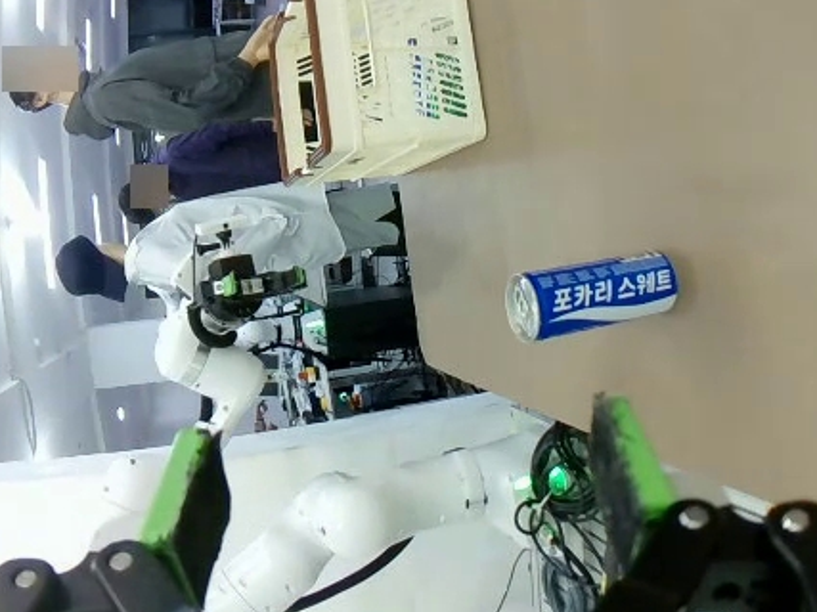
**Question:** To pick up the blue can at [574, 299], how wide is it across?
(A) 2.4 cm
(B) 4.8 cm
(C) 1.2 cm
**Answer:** B

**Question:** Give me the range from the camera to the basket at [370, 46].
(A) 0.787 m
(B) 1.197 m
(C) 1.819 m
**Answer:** A

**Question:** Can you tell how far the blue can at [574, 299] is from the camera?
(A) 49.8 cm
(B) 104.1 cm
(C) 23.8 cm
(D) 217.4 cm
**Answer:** A

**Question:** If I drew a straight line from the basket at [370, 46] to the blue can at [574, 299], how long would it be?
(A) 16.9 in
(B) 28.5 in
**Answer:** A

